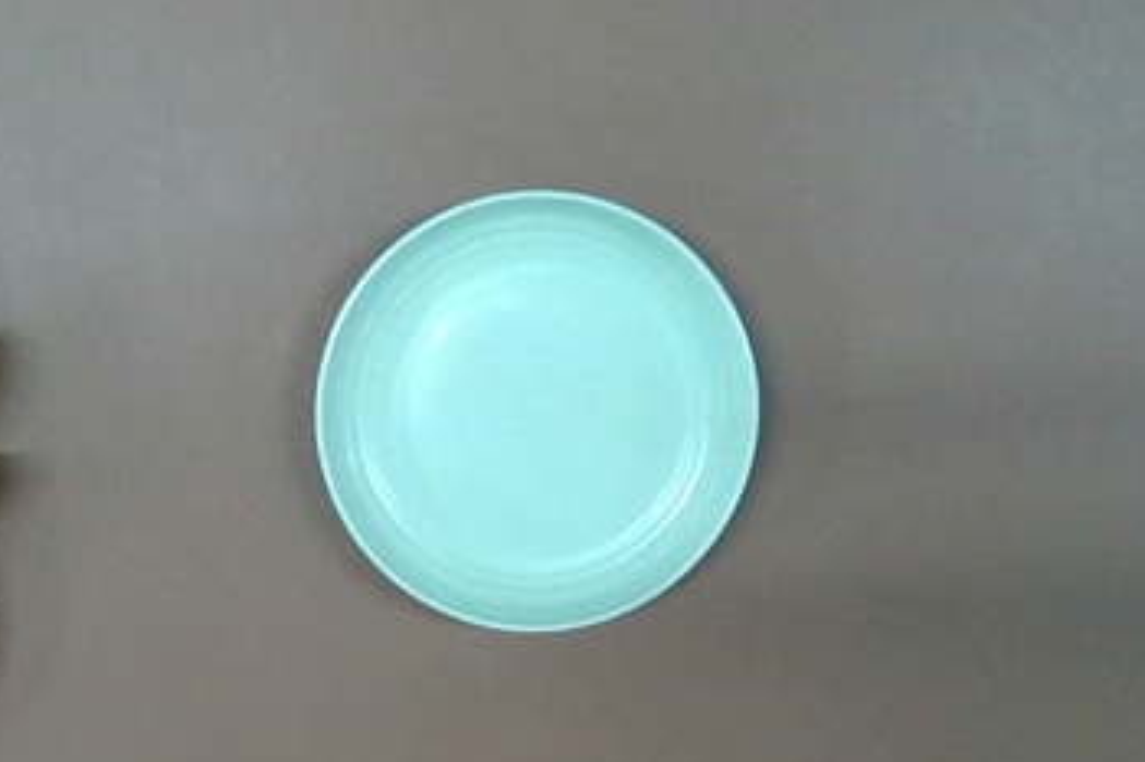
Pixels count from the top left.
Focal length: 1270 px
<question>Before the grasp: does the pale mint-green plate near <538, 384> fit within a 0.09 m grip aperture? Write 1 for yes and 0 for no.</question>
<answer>0</answer>
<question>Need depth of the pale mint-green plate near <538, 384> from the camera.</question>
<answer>Maybe 0.587 m.</answer>
